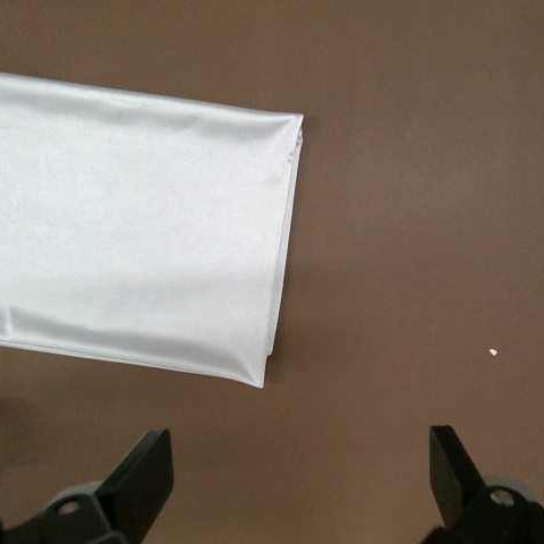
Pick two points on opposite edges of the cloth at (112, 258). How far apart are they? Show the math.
Physical size: about 34.6 cm
Opposite edges: (99, 358), (136, 93)
Apparent size = sqrt((136 - 99)^2 + (358 - 93)^2) = 268 px
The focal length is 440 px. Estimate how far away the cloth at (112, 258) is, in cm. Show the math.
Distance from the camera = focal length * physical size / apparent size = 440 * 34.6 / 268 = 56.8 cm
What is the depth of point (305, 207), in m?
0.562
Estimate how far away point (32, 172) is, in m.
0.559
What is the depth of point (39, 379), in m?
0.592
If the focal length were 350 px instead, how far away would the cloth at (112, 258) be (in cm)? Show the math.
Distance from the camera = focal length * physical size / apparent size = 350 * 34.6 / 268 = 45.2 cm
